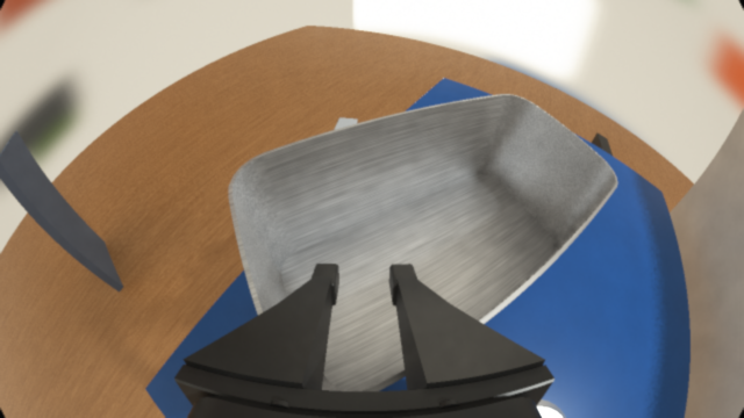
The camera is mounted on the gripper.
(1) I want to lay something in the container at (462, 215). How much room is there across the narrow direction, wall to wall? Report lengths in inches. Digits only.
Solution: 6.1
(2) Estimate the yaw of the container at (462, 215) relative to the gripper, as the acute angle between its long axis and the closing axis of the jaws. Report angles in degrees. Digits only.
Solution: 28
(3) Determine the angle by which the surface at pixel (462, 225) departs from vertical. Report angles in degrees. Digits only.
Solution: 90
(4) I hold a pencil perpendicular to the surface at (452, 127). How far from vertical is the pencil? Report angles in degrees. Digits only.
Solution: 90
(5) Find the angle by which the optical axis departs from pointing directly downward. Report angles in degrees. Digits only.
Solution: 39
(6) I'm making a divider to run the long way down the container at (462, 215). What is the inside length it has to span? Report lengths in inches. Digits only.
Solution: 12.3
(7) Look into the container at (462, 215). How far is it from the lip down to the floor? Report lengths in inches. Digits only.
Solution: 5.1
